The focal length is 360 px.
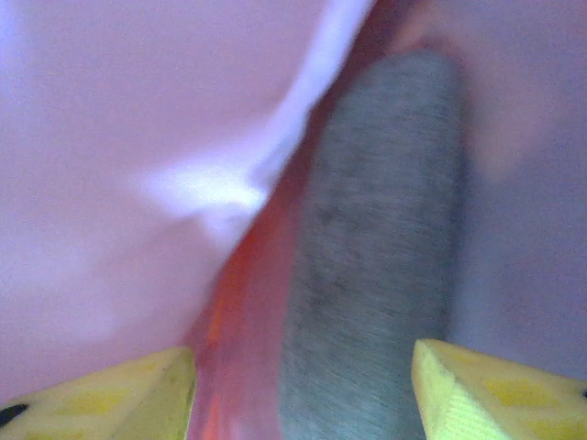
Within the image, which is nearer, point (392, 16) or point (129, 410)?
point (129, 410)

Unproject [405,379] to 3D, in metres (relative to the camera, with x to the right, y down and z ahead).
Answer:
(0.031, 0.046, 0.101)

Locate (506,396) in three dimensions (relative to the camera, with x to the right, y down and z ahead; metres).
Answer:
(0.042, 0.035, 0.070)

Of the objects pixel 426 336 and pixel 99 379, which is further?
pixel 426 336

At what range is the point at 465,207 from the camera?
10.7 centimetres

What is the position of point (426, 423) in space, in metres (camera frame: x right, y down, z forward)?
(0.031, 0.049, 0.085)

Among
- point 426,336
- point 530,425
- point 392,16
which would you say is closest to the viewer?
point 530,425

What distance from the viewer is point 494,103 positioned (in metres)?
0.102

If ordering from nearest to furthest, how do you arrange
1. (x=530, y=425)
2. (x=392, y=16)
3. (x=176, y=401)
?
(x=530, y=425) < (x=176, y=401) < (x=392, y=16)

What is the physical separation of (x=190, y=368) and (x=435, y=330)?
0.069 m

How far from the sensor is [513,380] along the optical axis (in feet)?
0.231

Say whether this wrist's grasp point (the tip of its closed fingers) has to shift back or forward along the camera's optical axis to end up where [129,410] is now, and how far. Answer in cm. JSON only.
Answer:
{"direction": "back", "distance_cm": 3.1}

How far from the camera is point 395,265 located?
0.353 ft

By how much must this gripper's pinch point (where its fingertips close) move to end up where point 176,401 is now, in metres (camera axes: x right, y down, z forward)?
(-0.029, 0.005, -0.011)

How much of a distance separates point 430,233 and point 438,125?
0.034 meters

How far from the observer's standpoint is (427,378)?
8.3cm

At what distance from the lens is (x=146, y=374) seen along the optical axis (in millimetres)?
75

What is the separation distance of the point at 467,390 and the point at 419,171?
0.212 feet

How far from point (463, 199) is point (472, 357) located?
0.159 feet

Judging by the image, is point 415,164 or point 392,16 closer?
point 415,164

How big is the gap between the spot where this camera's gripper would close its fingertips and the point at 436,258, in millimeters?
49

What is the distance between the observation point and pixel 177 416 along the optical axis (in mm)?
81

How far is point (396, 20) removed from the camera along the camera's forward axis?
0.450ft

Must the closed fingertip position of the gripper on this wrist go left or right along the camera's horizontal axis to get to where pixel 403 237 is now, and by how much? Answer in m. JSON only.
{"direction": "right", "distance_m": 0.031}

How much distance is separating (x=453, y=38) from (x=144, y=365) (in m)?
0.132

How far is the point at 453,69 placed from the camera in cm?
11.5
